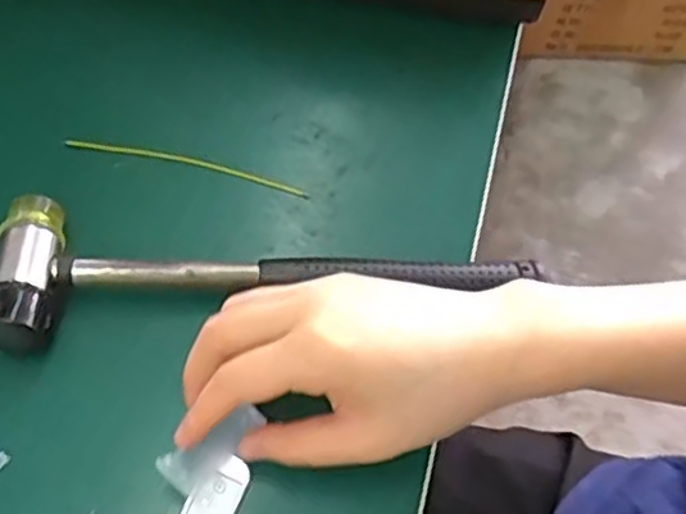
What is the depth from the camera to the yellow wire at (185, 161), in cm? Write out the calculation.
Edge pixels: (66, 139), (306, 193)
True size parallel to the image plane ≈ 12.6 cm
Size in pixels = √((306 − 66)² + (193 − 139)²) = 246 px
Focal length ≈ 810 px
Distance from the camera = focal length × true size ÷ size in pixels = 810 × 12.6 ÷ 246 = 41.5 cm
